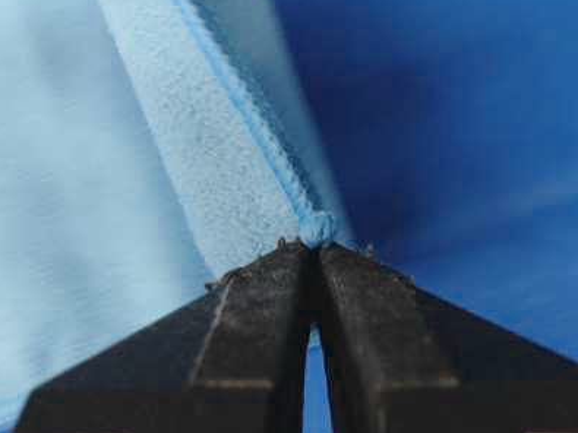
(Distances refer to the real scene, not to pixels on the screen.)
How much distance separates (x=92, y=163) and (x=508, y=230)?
102 mm

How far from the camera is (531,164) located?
23.7 cm

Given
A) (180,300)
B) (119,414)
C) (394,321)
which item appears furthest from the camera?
(180,300)

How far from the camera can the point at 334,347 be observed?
0.429 ft

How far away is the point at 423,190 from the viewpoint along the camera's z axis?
0.236 meters

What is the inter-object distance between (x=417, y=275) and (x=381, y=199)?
21mm

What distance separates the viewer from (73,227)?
0.732 feet

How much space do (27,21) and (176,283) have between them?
0.073m

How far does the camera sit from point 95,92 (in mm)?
228

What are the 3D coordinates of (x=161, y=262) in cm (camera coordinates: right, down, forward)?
(-3.0, 1.1, 22.2)

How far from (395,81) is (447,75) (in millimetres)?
13

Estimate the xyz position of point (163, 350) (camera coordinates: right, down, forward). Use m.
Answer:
(-0.013, 0.014, 0.097)

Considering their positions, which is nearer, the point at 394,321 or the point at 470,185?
the point at 394,321

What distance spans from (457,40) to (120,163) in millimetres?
90

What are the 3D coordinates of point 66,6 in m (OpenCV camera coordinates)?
(-0.054, -0.051, 0.230)

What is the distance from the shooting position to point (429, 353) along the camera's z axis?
0.322 feet

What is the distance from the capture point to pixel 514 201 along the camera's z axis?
23.6cm

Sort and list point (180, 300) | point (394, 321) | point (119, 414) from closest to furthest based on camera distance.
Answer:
1. point (119, 414)
2. point (394, 321)
3. point (180, 300)

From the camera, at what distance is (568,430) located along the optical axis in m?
0.080

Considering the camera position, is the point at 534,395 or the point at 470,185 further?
the point at 470,185

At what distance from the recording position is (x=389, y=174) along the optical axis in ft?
0.776

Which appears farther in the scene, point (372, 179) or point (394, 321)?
point (372, 179)
